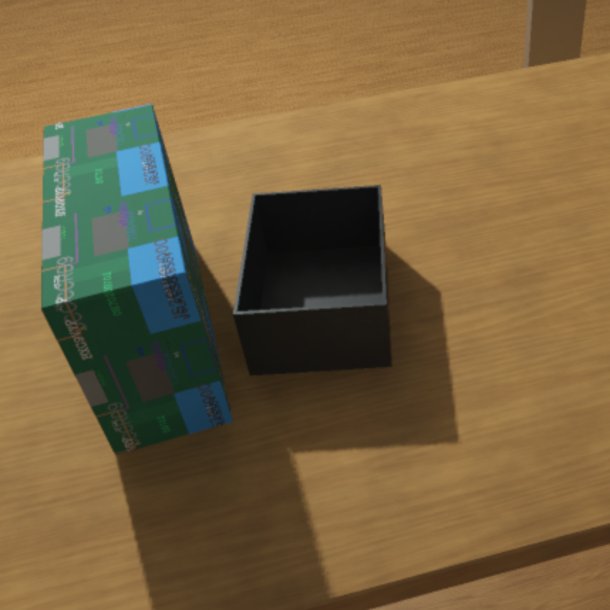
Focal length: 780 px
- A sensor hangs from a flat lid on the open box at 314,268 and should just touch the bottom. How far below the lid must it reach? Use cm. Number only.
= 7.4
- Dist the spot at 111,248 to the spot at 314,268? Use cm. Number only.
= 25.6
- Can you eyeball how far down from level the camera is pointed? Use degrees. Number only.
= 44
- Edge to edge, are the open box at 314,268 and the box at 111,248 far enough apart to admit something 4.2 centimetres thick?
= no
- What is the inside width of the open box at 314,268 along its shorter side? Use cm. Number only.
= 12.0
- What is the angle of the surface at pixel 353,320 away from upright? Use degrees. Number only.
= 0
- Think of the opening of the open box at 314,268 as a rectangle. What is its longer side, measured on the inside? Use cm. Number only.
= 16.0
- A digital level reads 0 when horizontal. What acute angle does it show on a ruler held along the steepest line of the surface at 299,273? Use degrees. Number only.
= 0
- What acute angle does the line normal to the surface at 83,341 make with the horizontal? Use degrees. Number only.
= 0
